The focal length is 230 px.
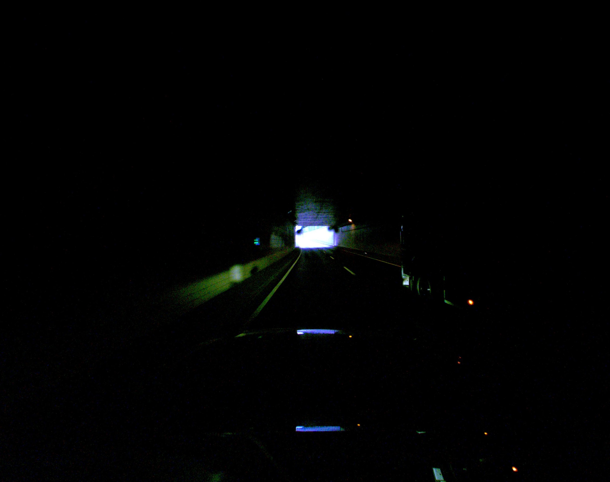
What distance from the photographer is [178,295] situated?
4.15 m

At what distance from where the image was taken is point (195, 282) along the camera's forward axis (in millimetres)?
4826

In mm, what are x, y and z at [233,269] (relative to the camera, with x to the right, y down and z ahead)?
(-2382, 913, 7143)

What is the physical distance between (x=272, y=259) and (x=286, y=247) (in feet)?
27.7

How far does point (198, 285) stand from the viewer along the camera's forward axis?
4.92m

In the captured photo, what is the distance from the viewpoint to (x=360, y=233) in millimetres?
29346

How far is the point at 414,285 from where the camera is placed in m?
5.18

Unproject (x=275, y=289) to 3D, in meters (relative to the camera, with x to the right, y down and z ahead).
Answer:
(-1.08, 1.58, 7.26)

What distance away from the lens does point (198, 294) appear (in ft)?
16.3

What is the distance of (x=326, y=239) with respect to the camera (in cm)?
6832

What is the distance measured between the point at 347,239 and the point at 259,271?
1143 inches

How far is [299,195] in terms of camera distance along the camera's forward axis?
1599 centimetres

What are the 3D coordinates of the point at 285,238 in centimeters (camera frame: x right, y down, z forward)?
(-228, -8, 2199)

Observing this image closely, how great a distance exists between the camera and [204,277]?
5.28 m
